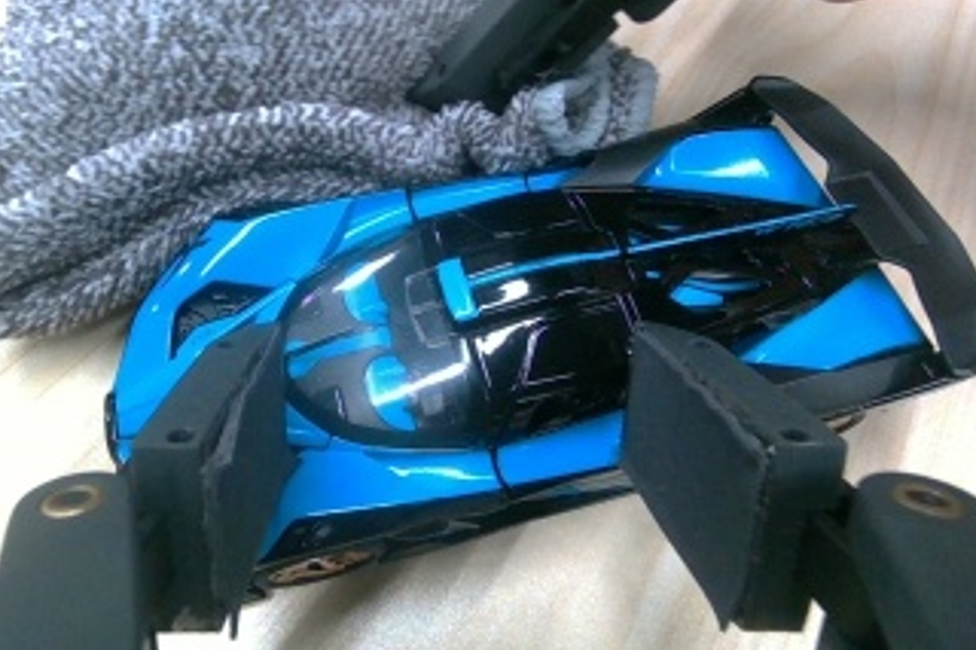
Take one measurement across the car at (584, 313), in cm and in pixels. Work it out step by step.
Actual span ~ 13.8 cm
Endpoints: (112, 441), (936, 218)
Span in the image = sqrt((936 - 112)**2 + (441 - 218)**2) = 854 px
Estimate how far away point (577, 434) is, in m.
0.091
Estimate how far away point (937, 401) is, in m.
0.135
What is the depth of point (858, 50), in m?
0.189
